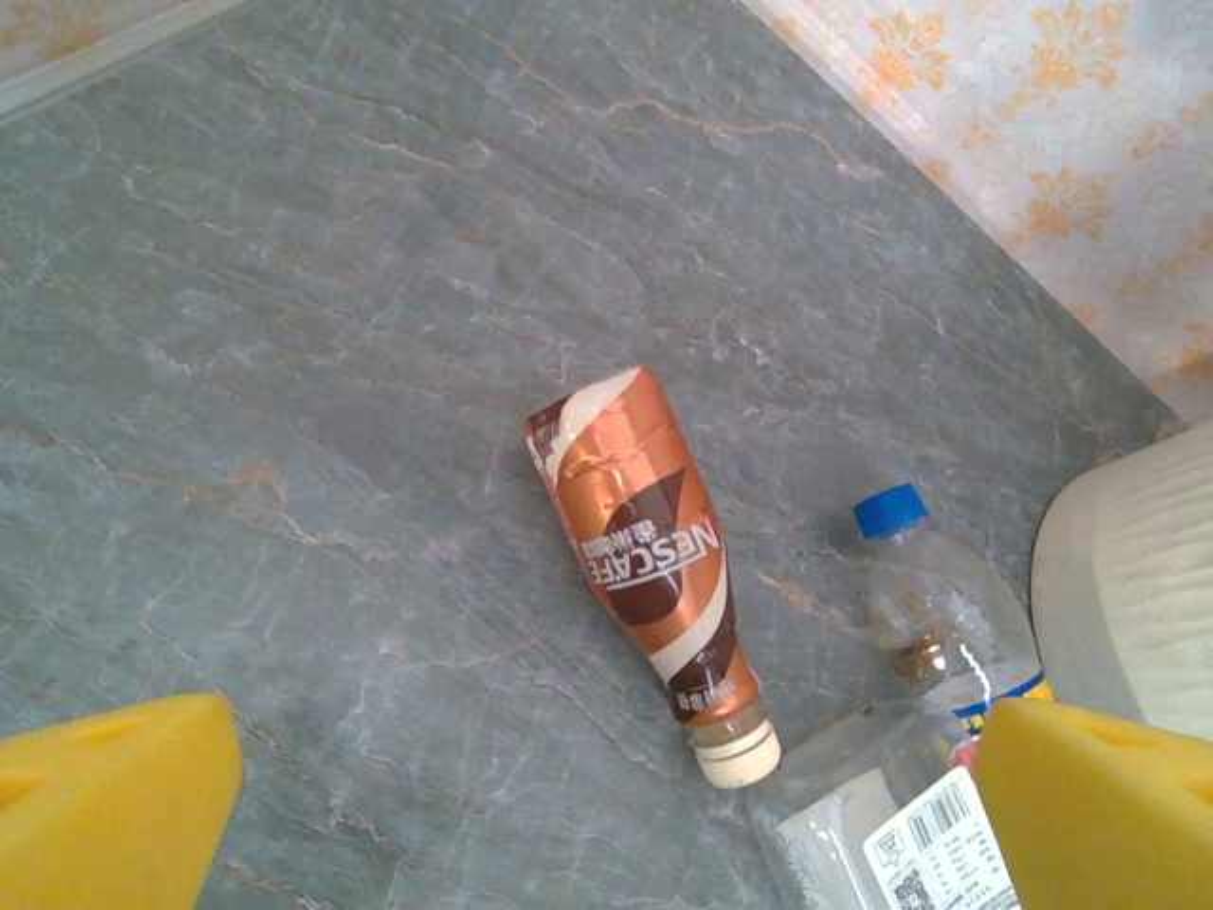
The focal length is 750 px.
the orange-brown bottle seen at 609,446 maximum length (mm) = 163
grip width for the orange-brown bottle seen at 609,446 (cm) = 4.8
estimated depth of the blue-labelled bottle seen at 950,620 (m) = 0.328
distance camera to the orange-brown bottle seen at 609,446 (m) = 0.274
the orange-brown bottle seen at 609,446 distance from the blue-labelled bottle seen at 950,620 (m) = 0.178
